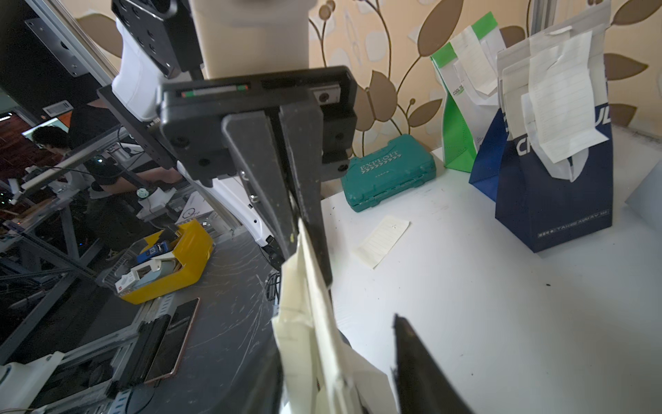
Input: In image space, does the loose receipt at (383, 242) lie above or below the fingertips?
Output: The loose receipt at (383, 242) appears above the fingertips in the image.
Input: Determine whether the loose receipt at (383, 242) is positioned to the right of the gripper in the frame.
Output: Yes
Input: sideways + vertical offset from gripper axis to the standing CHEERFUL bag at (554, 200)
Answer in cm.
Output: It's 32.7 centimetres right and 6.6 centimetres down.
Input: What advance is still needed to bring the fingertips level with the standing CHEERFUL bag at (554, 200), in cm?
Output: Around 25.4 centimetres to go.
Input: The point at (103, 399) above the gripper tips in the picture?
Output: No.
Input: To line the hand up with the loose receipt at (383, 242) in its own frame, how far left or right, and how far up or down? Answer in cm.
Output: You'd move 10.3 centimetres right and 21.9 centimetres down.
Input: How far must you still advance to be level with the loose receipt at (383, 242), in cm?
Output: 36.9 centimetres.
